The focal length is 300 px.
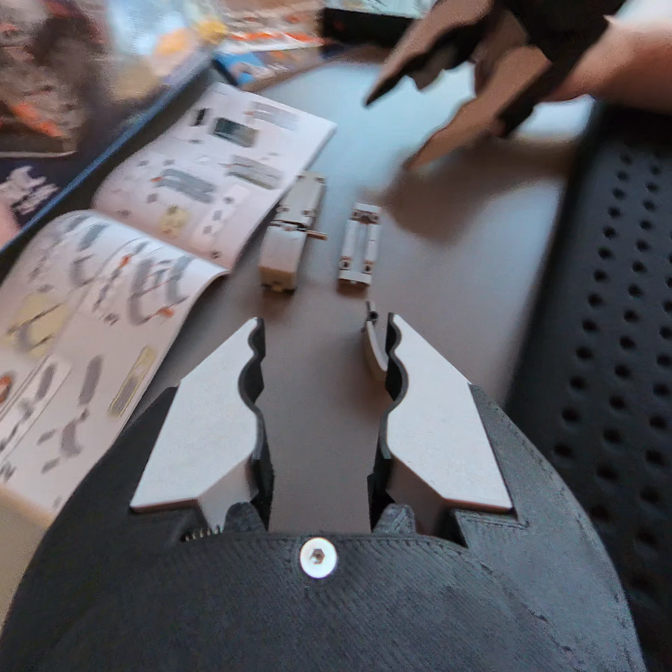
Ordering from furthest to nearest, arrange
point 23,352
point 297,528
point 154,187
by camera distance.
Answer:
point 154,187 > point 23,352 > point 297,528

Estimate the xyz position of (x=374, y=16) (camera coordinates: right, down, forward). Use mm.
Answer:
(37, -320, 319)

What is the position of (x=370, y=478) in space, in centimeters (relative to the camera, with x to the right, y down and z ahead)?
(2.0, 8.4, 17.6)

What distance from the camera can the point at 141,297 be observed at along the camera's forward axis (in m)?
0.193

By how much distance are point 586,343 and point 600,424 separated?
0.050 meters

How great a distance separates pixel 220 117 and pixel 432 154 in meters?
0.195

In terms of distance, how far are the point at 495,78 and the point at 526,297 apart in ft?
0.495

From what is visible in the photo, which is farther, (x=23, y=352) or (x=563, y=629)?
(x=23, y=352)

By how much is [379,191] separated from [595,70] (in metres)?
0.186

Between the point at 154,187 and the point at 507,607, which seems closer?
the point at 507,607

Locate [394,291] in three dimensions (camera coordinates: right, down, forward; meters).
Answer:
(0.043, -0.032, 0.227)

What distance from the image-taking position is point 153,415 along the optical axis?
80mm

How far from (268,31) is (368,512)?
465mm

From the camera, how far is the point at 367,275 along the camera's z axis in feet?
0.732

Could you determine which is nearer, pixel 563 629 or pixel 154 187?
pixel 563 629

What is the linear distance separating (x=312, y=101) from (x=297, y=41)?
92 mm

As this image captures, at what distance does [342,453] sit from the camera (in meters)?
0.181

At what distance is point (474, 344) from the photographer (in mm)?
214

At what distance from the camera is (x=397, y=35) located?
0.331m

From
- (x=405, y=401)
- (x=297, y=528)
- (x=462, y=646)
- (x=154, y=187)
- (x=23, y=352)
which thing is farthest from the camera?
(x=154, y=187)

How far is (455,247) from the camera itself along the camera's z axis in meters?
0.246

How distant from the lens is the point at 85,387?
7.09 inches

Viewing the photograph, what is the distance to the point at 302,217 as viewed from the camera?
0.220 meters
